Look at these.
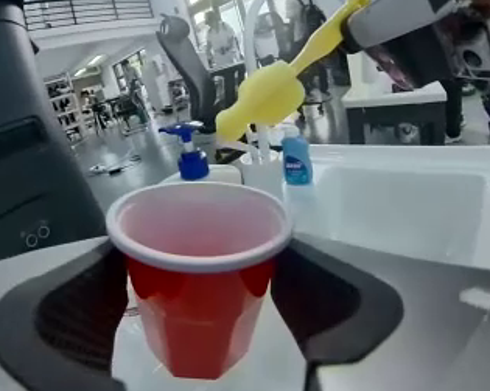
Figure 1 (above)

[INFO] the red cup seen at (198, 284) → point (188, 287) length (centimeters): 0.4
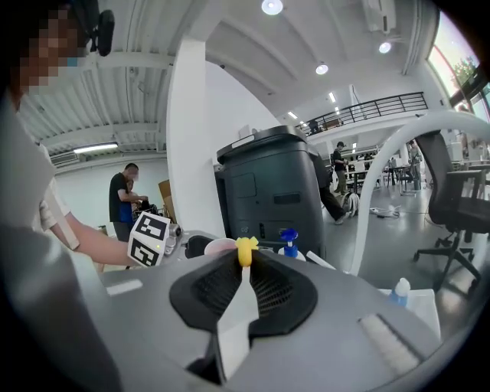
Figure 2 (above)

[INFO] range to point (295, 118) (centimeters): 473.2
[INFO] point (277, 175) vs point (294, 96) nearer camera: point (277, 175)
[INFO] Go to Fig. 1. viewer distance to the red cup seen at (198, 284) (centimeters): 8.6
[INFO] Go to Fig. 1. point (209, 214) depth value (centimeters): 12.0
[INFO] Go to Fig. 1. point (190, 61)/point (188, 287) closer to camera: point (188, 287)
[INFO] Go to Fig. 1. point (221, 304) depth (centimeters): 9.6
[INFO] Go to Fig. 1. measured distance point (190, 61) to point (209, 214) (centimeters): 141.1
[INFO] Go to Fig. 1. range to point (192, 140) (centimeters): 21.8
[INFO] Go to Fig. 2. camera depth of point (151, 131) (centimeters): 199.7
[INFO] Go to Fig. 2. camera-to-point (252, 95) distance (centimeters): 237.0
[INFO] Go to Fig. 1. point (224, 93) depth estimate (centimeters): 117.5
